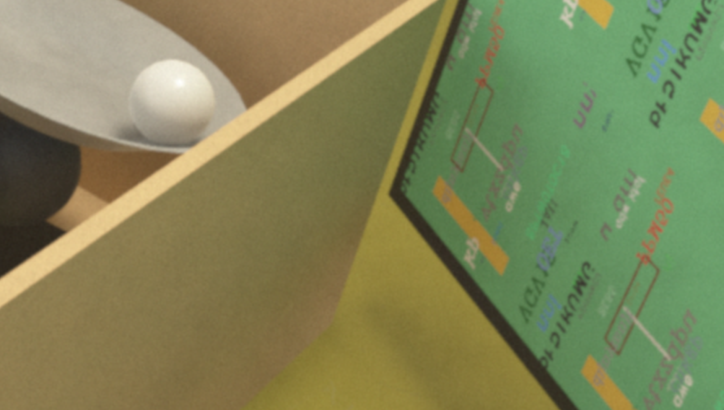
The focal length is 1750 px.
### Distance between the point at (x=687, y=254) and the ball at pixel (x=171, y=103) please
9.5 inches

### Find the distance between the point at (x=90, y=168) and the point at (x=39, y=187).
6.0 inches

### From the camera, how far is the ball at pixel (x=171, y=103)?
31.2 inches

### Which has more distance from the camera: the point at (x=259, y=95) or the point at (x=661, y=205)?
the point at (x=259, y=95)

### Now determine: the point at (x=78, y=74) or the point at (x=90, y=168), which is farther from the camera?
the point at (x=90, y=168)

### How distant is the point at (x=661, y=205) from the point at (x=511, y=124)?
4.5 inches

### depth from camera for the point at (x=39, y=187)
34.4 inches

### What's the z-distance of the point at (x=511, y=124) from the camera?
34.7 inches

